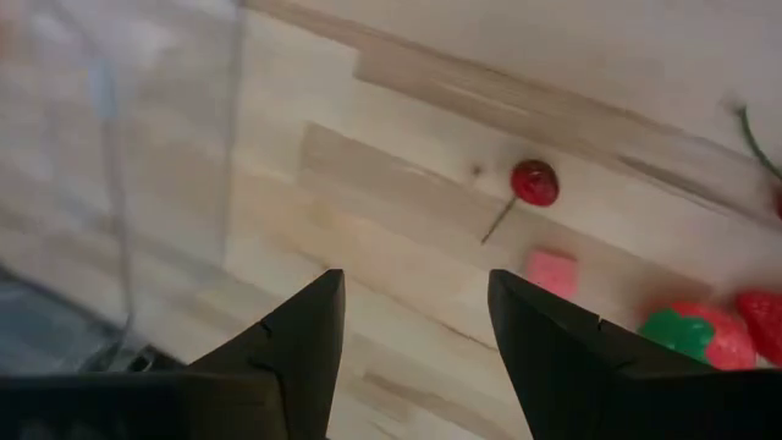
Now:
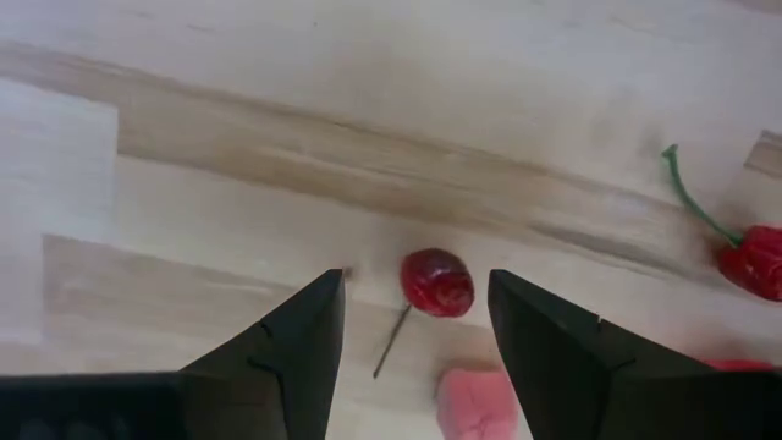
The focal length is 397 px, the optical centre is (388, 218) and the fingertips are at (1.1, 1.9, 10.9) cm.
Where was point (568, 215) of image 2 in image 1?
[647, 152]
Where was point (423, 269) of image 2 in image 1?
[527, 172]
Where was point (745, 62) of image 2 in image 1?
out of view
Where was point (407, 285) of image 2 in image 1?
[514, 183]
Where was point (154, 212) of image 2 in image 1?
[368, 115]
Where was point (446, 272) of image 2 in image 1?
[542, 176]
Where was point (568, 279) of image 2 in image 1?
[637, 202]
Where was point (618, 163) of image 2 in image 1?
[695, 115]
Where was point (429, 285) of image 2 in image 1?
[529, 185]
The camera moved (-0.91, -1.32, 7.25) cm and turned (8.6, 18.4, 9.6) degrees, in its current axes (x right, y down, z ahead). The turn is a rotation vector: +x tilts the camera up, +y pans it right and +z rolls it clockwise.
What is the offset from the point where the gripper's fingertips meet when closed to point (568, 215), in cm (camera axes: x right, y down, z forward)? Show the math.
Same point in image 1: (647, 152)
Lens distortion: small
With the camera's turn undone = (647, 152) rotated by (-8.6, -18.4, -9.6) degrees = (482, 191)
Shift in x = 482 − 568 = -86 px
Pixels from centre = 482 − 388 = 94 px
Depth = (focal length × move right − pixels from centre × move ahead) ÷ shift = (397 × (-0.91) − 94 × 7.25) ÷ (-86) = (-361.27 − 681.5) ÷ (-86) = -1042.77 ÷ (-86) = 12.1 cm
Right of the camera = (x − centre x) × depth ÷ focal length = (568 − 388) × 12.1 ÷ 397 = 5.5 cm
Down from the camera = (y − centre y) × depth ÷ focal length = (215 − 218) × 12.1 ÷ 397 = -0.1 cm
From the fingertips = (right, down, depth) − fingertips = (5.5, -0.1, 12.1) − (1.1, 1.9, 10.9) = (4.4, -2.0, 1.2) cm
Between the fingers? no
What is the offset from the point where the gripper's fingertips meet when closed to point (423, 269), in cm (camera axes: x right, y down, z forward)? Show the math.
Same point in image 1: (527, 172)
Lens distortion: small
With the camera's turn undone = (527, 172) rotated by (-8.6, -18.4, -9.6) degrees = (390, 222)
Shift in y = 222 − 269 = -47 px
Pixels from centre = 222 − 218 = 4 px
Depth = (focal length × move down − pixels from centre × move ahead) ÷ shift = (397 × (-1.32) − 4 × 7.25) ÷ (-47) = (-524.04 − 29) ÷ (-47) = -553.04 ÷ (-47) = 11.8 cm
Right of the camera = (x − centre x) × depth ÷ focal length = (423 − 388) × 11.8 ÷ 397 = 1.0 cm
Down from the camera = (y − centre y) × depth ÷ focal length = (269 − 218) × 11.8 ÷ 397 = 1.5 cm
From the fingertips = (right, down, depth) − fingertips = (1.0, 1.5, 11.8) − (1.1, 1.9, 10.9) = (-0.1, -0.4, 0.9) cm
Between the fingers? maybe
